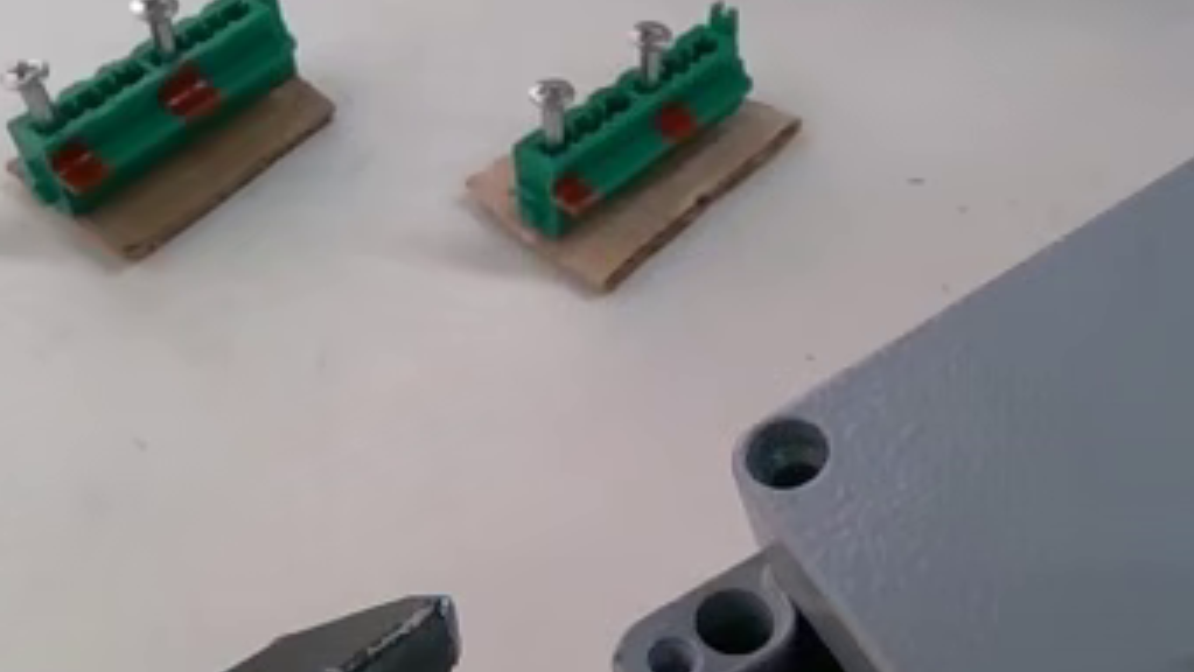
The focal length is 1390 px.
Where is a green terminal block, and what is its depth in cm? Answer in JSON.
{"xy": [628, 131], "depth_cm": 20.9}
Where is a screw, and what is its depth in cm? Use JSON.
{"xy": [152, 8], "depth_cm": 20.0}
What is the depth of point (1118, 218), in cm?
13.2
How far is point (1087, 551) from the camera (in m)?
0.12
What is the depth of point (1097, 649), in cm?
11.1
